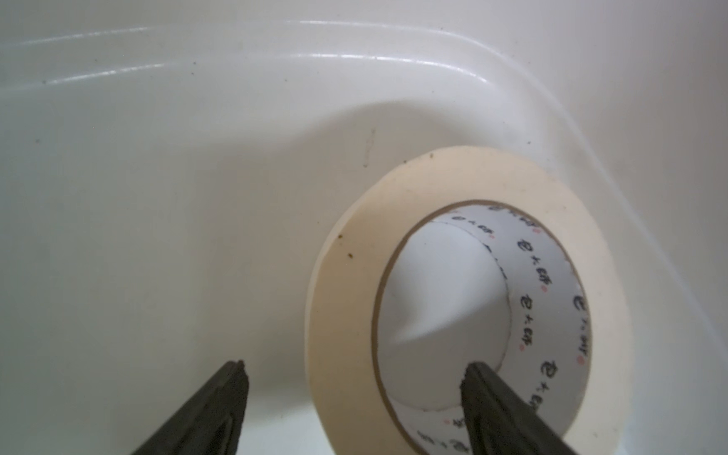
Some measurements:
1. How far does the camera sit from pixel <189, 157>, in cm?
10.8
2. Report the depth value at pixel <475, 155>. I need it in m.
0.100
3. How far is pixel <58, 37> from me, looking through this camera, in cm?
9.1
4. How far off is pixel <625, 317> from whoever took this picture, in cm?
10.7
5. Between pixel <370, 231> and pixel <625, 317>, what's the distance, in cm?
10.2
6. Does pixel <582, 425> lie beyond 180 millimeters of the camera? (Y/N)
N
